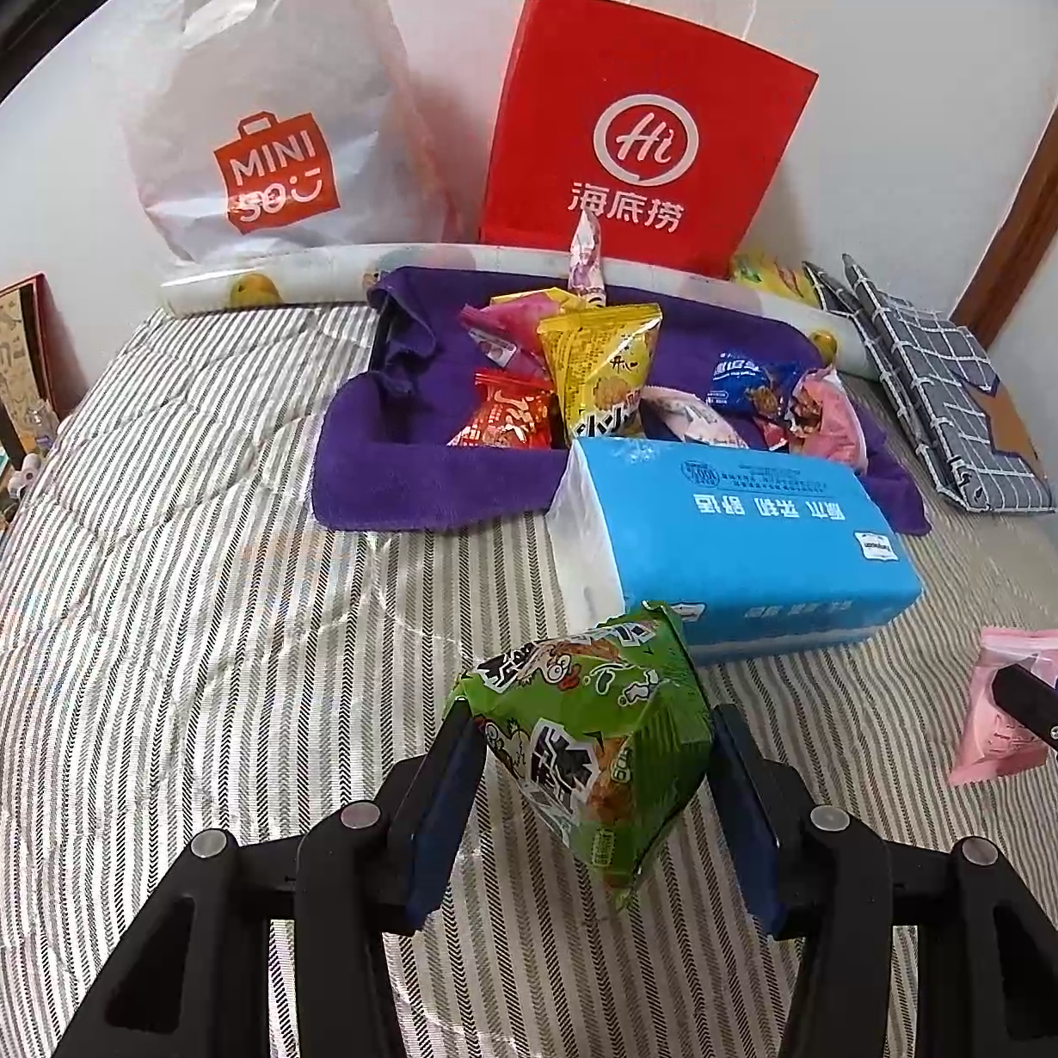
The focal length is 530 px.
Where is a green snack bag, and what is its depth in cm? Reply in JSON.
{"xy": [594, 727], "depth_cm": 9.9}
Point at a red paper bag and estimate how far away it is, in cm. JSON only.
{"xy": [637, 159], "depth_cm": 32.4}
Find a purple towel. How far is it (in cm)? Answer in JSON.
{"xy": [414, 477], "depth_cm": 21.1}
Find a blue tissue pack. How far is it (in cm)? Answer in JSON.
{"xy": [741, 546], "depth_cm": 19.2}
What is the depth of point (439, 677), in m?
0.195
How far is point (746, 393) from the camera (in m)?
0.329
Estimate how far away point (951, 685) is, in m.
0.258
